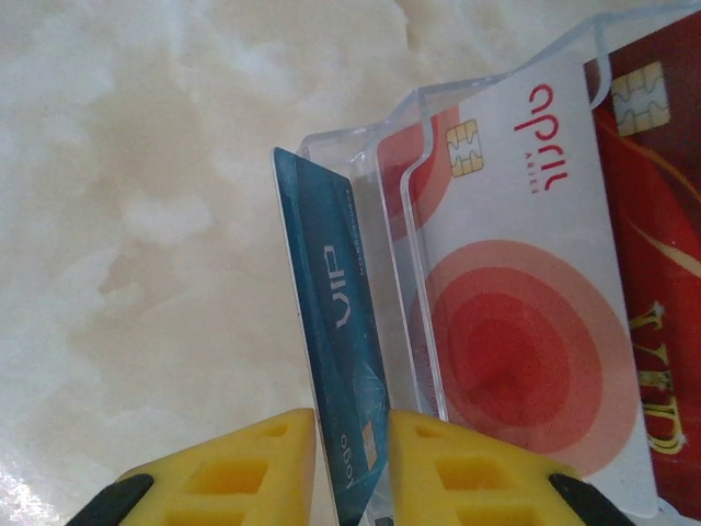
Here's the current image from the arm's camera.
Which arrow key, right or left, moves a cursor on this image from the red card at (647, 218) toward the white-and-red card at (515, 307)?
left
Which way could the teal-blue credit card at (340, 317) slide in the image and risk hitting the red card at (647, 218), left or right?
right
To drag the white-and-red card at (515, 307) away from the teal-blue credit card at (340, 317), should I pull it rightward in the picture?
yes
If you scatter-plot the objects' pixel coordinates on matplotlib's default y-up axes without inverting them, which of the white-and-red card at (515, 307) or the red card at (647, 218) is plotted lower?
the red card
